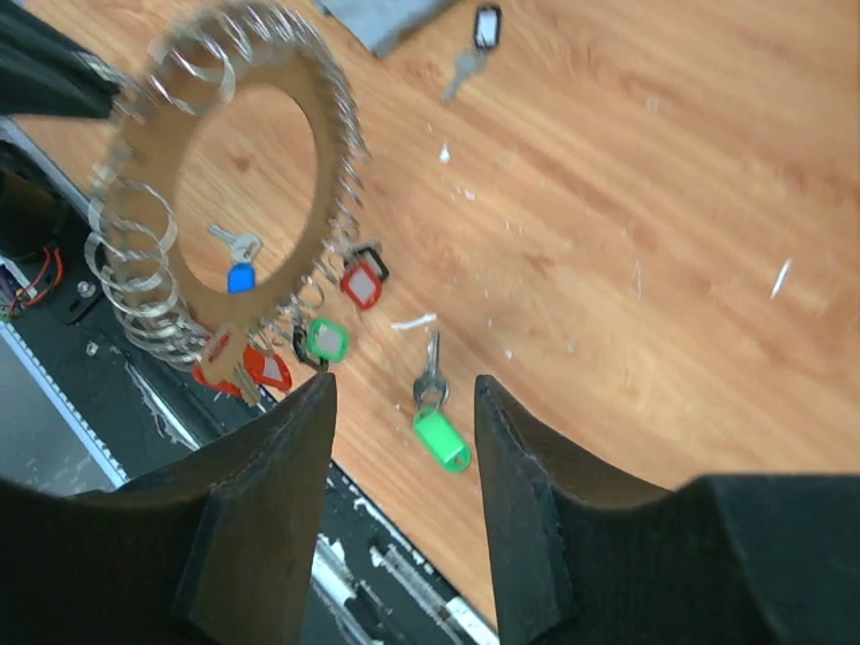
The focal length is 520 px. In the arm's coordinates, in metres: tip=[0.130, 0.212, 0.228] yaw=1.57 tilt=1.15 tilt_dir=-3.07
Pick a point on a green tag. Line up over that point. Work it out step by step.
Green tag: pixel (440, 426)
Spot straight below the gripper: (467, 434)
Gap right in the picture ≈ -0.018 m
Gap up in the picture ≈ 0.005 m
Picture right, in the arm's axes = (cos(yaw), sin(yaw)) = (cos(1.57), sin(1.57)) = (0.001, 1.000)
Picture up, in the arm's axes = (-sin(yaw), cos(yaw)) = (-1.000, 0.001)
Move = gap right · picture right + gap up · picture up = -0.018 · (0.001, 1.000) + 0.005 · (-1.000, 0.001) = (-0.005, -0.018) m
Goal = tip + move = (0.130, 0.212) + (-0.005, -0.018) = (0.125, 0.194) m
Distance to move = √((-0.005)² + (-0.018)²) = 0.019 m
Lined up before the move (within 0.02 m)? 0.019 < 0.02, so yes
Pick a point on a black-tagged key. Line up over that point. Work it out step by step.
Black-tagged key: pixel (479, 36)
Spot straight below the gripper: (467, 434)
Gap right in the picture ≈ 0.019 m
Gap up in the picture ≈ 0.320 m
Picture right, in the arm's axes = (cos(yaw), sin(yaw)) = (cos(1.57), sin(1.57)) = (0.001, 1.000)
Picture up, in the arm's axes = (-sin(yaw), cos(yaw)) = (-1.000, 0.001)
Move = gap right · picture right + gap up · picture up = 0.019 · (0.001, 1.000) + 0.320 · (-1.000, 0.001) = (-0.320, 0.019) m
Goal = tip + move = (0.130, 0.212) + (-0.320, 0.019) = (-0.190, 0.231) m
Distance to move = √((-0.320)² + 0.019²) = 0.321 m
Lined up before the move (within 0.02 m)? 0.321 ≥ 0.02, so no
